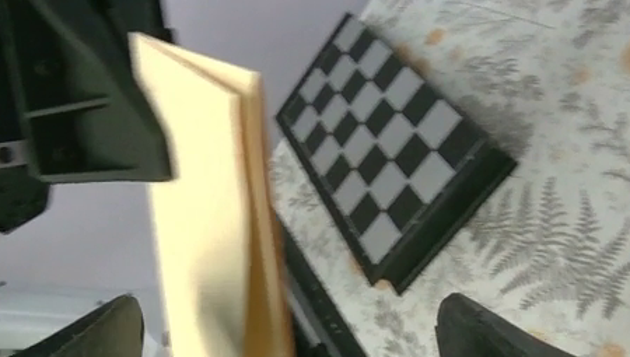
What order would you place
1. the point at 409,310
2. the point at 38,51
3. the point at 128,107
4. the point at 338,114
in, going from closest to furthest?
the point at 128,107 → the point at 38,51 → the point at 409,310 → the point at 338,114

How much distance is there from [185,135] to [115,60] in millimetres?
45

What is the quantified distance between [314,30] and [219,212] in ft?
2.33

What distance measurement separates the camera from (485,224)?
1.673 ft

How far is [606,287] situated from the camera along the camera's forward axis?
0.41 meters

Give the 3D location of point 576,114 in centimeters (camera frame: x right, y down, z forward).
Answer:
(20.3, -4.9, 48.4)

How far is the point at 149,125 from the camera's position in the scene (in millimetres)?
157

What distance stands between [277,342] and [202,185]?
40 millimetres

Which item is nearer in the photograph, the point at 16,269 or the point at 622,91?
the point at 622,91

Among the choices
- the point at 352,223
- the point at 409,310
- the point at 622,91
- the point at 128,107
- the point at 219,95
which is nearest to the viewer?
the point at 219,95

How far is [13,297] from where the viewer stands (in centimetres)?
50.0

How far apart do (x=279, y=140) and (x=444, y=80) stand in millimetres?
275

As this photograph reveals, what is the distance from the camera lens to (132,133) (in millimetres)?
166

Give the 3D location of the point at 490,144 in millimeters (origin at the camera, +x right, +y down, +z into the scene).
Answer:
(139, -26, 491)

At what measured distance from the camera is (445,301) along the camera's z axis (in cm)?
14.1

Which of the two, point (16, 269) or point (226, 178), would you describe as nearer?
point (226, 178)

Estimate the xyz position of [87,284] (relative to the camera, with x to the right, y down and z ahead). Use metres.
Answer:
(-0.337, 0.157, 0.871)

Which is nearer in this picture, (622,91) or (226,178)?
(226,178)

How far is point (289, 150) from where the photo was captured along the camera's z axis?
790 mm

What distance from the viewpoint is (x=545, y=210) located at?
1.548ft

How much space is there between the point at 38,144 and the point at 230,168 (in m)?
0.11

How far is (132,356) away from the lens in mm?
132

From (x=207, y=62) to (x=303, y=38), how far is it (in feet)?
2.32
